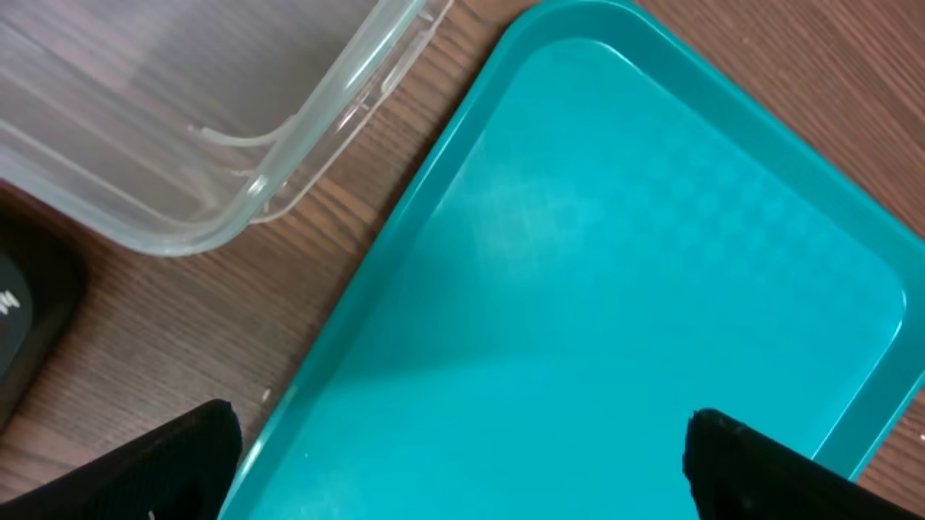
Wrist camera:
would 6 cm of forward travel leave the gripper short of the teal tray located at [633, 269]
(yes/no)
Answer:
yes
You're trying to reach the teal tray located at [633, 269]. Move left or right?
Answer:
right
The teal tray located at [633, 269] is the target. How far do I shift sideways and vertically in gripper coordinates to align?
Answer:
right by 8.6 cm; down by 3.6 cm
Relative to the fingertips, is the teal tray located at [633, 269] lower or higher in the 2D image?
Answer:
higher
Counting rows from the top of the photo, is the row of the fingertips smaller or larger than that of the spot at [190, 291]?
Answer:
larger
